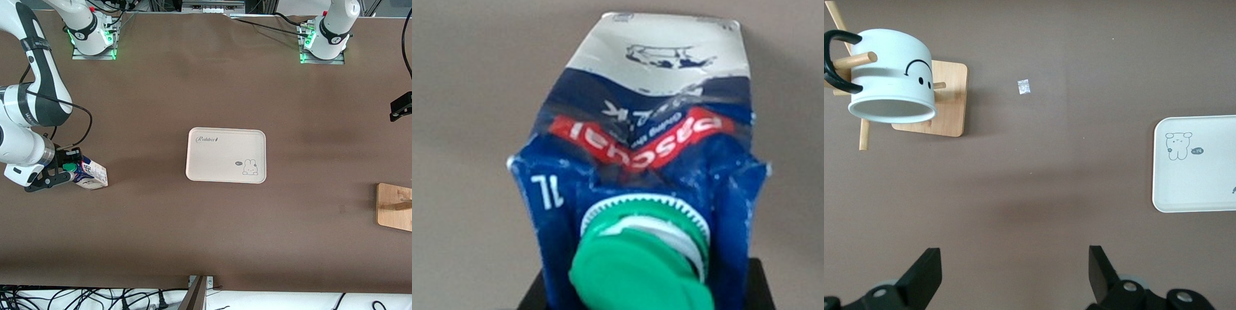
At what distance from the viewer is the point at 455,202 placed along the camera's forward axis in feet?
1.207

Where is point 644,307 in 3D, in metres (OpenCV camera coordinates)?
(0.006, 0.033, 0.126)

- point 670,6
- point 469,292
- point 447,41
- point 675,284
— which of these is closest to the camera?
point 675,284

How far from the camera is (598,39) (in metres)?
0.233

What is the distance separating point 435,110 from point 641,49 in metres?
0.170

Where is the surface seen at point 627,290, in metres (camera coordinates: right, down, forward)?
(0.002, 0.029, 0.125)

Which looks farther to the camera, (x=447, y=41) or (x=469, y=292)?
(x=469, y=292)

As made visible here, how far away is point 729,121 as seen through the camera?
14.8 cm

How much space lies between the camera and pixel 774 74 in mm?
304

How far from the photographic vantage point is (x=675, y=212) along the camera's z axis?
4.93 inches

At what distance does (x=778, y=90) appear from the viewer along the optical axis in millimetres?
307

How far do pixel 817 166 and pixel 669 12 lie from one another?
125mm

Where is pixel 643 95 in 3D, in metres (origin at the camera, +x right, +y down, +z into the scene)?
(0.008, -0.019, 0.181)

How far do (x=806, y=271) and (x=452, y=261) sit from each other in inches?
8.84

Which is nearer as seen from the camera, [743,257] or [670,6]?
[743,257]

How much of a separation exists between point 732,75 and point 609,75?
0.045 meters

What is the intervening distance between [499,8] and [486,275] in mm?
174

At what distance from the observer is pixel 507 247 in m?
0.374

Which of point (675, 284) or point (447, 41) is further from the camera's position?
point (447, 41)

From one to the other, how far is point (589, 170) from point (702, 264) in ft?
0.108

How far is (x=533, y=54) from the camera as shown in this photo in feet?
1.059

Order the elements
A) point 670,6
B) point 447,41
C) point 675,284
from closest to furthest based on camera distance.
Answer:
1. point 675,284
2. point 670,6
3. point 447,41

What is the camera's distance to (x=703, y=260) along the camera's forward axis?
126mm
